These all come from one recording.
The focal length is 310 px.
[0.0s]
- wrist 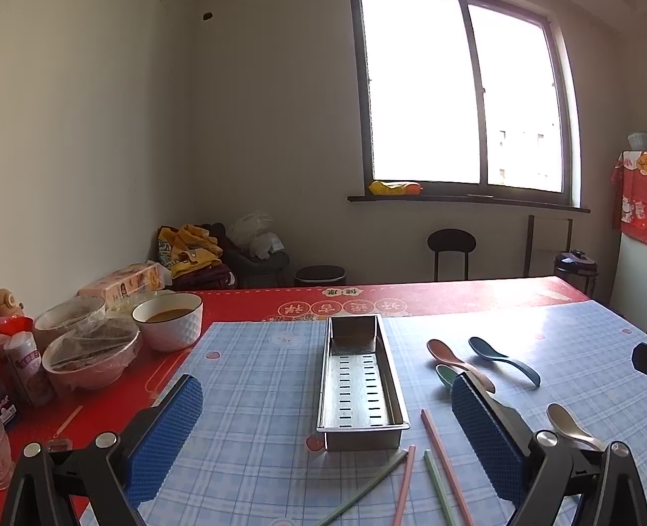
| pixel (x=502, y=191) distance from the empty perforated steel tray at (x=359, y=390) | 161.9 cm |
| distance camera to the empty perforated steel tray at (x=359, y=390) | 39.7 cm |
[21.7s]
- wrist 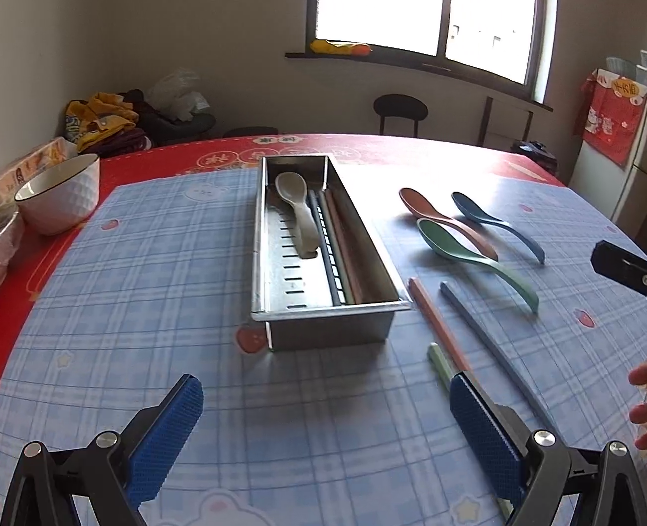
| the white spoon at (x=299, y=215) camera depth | 30.0 cm |
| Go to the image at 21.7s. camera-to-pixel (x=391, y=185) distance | 42.8 cm |
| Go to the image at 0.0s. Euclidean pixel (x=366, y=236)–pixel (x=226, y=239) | 66.3 cm |
